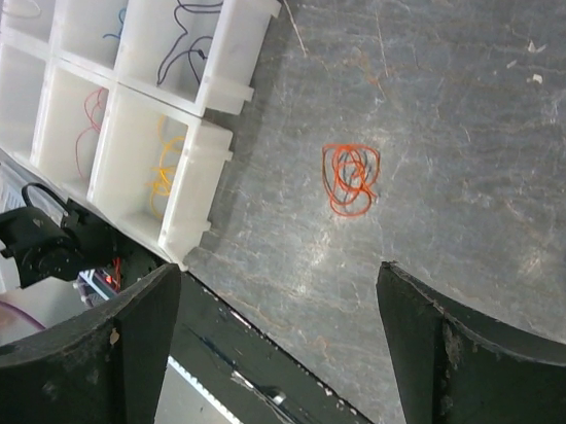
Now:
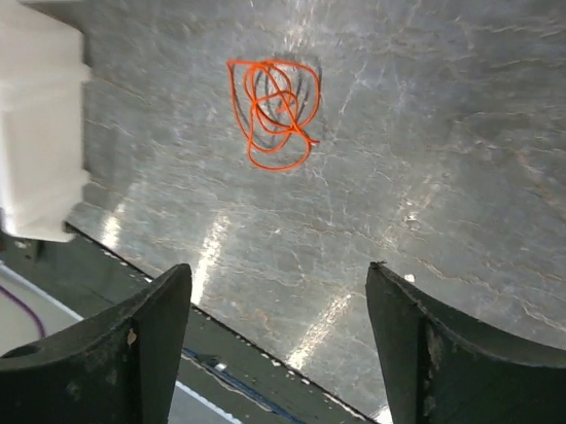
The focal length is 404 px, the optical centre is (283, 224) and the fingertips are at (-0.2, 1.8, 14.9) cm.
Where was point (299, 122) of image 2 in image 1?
[365, 185]
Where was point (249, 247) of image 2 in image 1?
[320, 279]
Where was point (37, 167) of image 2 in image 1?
[188, 206]
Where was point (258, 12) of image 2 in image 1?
[344, 122]
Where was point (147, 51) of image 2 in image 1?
[272, 144]
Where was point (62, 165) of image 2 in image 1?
[198, 212]
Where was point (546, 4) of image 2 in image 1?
[508, 117]
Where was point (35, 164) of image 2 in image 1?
[188, 203]
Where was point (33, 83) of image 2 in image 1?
[206, 152]
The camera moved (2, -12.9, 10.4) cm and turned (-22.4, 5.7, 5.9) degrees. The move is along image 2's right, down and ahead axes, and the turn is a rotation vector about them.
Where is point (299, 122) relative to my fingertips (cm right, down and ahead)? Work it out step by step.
Match in image 1: (365, 185)
Lens distortion: small
With the camera's turn undone = (365, 185) rotated by (22.4, -5.7, -5.9) degrees = (317, 5)
Shift in y = 5 - 122 = -117 px
Pixels from centre = 5 - 224 = -219 px
Depth = (focal length * move down - pixels from centre * move ahead) / shift = (404 * (-12.9) - (-219) * 10.4) / (-117) = (-5211.6 - (-2277.6)) / (-117) = -2934 / (-117) = 25.1 cm
Right of the camera = (x - centre x) * depth / focal length = (299 - 283) * 25.1 / 404 = 1.0 cm
Down from the camera = (y - centre y) * depth / focal length = (122 - 224) * 25.1 / 404 = -6.3 cm
From the fingertips = (right, down, depth) - fingertips = (1.0, -6.3, 25.1) - (-0.2, 1.8, 14.9) = (1.2, -8.1, 10.2) cm
Between the fingers? no
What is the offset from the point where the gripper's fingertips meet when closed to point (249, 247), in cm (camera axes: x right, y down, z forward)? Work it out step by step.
Match in image 1: (320, 279)
Lens distortion: small
With the camera's turn undone = (320, 279) rotated by (22.4, -5.7, -5.9) degrees = (277, 117)
Shift in y = 117 - 247 = -130 px
Pixels from centre = 117 - 224 = -107 px
Depth = (focal length * move down - pixels from centre * move ahead) / shift = (404 * (-12.9) - (-107) * 10.4) / (-130) = (-5211.6 - (-1112.8)) / (-130) = -4098.8 / (-130) = 31.5 cm
Right of the camera = (x - centre x) * depth / focal length = (249 - 283) * 31.5 / 404 = -2.7 cm
Down from the camera = (y - centre y) * depth / focal length = (247 - 224) * 31.5 / 404 = 1.8 cm
From the fingertips = (right, down, depth) - fingertips = (-2.7, 1.8, 31.5) - (-0.2, 1.8, 14.9) = (-2.5, 0.0, 16.6) cm
Between the fingers? no
